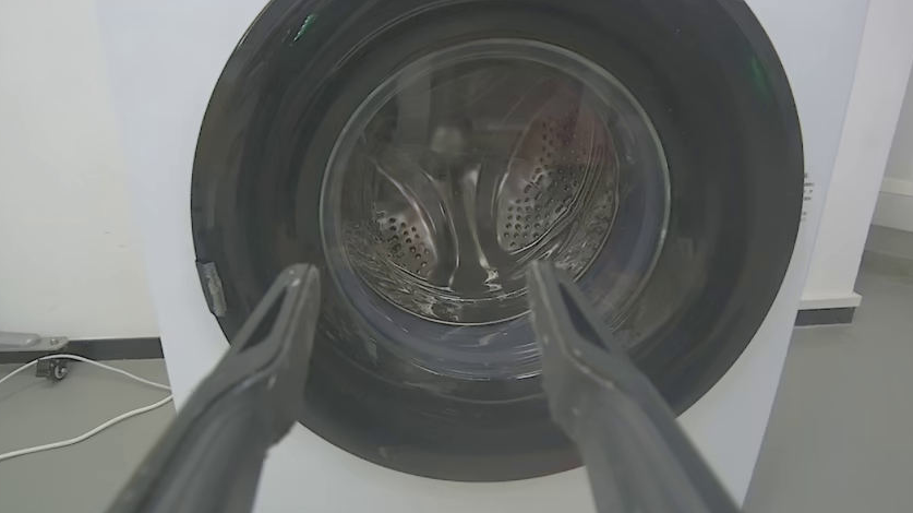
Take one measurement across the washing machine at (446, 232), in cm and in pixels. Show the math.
Real size ≈ 59.5 cm
Edges: (140, 232), (814, 232)
Size in the image = 814 − 140 = 674 px
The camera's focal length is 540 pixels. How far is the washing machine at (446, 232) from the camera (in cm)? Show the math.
Distance from the camera = focal length × real size ÷ size in the image = 540 × 59.5 ÷ 674 = 47.7 cm
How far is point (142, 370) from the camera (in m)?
1.103
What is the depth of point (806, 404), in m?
0.971
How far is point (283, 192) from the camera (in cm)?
43.4
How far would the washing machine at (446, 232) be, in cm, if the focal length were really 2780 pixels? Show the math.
Distance from the camera = focal length × real size ÷ size in the image = 2780 × 59.5 ÷ 674 = 245.4 cm
